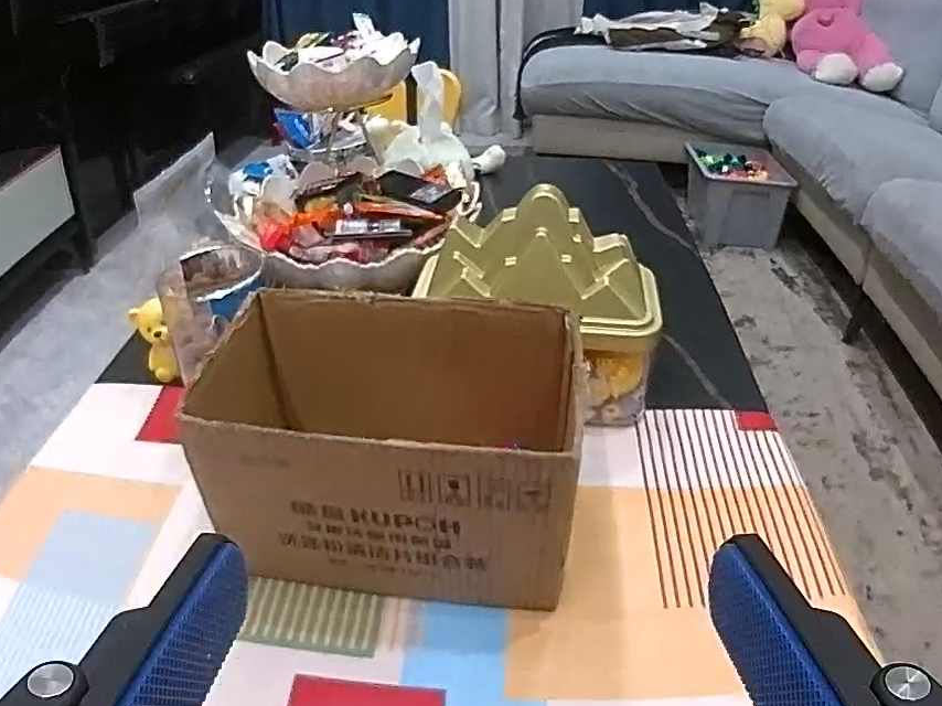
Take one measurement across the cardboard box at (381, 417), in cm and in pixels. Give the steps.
True size ~ 20.4 cm
Edges: (365, 590), (393, 297)
Size in pixels = sqrt((393 - 365)**2 + (590 - 297)**2) = 294 px
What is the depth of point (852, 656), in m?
0.08
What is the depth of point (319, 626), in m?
0.42
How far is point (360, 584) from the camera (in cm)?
43.6
